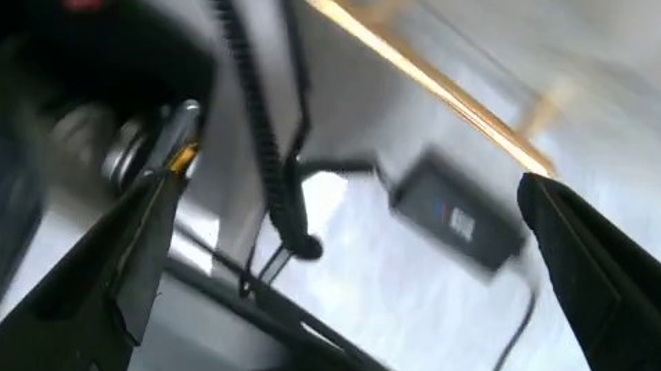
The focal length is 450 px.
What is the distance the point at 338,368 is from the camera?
0.874 feet

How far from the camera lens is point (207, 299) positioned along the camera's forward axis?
255 mm

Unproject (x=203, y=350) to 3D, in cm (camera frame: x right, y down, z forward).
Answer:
(-7.4, 9.7, 25.8)

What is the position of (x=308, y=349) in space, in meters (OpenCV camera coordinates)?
(-0.013, 0.097, 0.264)

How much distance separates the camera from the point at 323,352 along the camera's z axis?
266 mm

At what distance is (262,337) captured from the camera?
10.25 inches

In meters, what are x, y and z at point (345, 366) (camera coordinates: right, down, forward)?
(0.009, 0.108, 0.267)

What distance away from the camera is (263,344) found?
0.261 metres

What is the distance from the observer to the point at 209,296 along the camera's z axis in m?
0.255

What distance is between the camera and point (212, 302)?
25.5cm

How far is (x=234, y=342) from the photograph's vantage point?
0.259 meters

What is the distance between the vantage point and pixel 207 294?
0.256 meters
